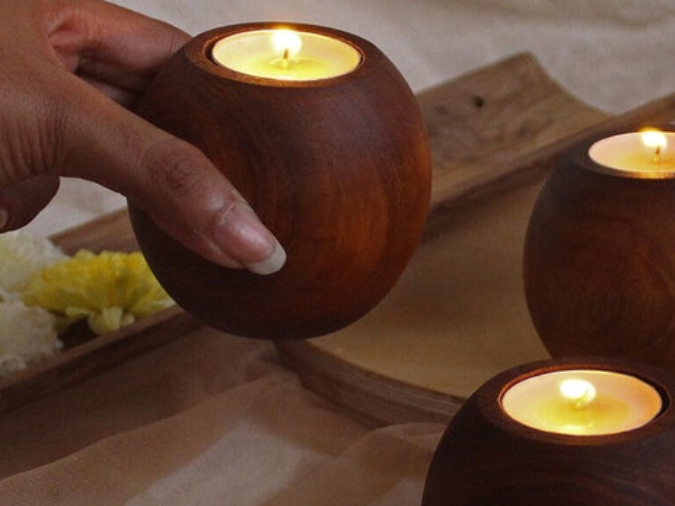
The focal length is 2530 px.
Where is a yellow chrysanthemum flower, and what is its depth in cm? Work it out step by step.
Position in the image: (98, 289)
Edge pixels: (26, 289), (166, 293)
Span in the image = sqrt((166 - 26)^2 + (293 - 289)^2) = 140 px
Real span: about 4.2 cm
Depth = focal length * real span / span in the image = 2530 * 4.2 / 140 = 75.9 cm
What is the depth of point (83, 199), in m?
1.00
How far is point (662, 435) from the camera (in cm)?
57.7
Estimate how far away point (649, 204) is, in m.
0.69
